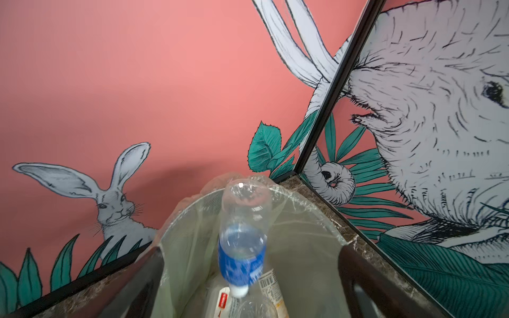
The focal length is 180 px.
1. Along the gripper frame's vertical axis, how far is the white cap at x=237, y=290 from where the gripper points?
Move the gripper 23.3 centimetres down.
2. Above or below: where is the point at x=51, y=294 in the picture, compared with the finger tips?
In the picture, the point at x=51, y=294 is below the finger tips.
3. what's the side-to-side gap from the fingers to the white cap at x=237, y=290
About 1.7 centimetres to the left, I think.
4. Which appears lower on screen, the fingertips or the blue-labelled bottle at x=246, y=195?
In the picture, the fingertips appear lower than the blue-labelled bottle at x=246, y=195.
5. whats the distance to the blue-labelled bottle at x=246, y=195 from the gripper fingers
20.5 centimetres away.
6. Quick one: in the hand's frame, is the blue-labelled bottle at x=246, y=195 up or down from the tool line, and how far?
It's 10.5 centimetres down.
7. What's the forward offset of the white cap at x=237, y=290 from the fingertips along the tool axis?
Around 10.7 centimetres to go.
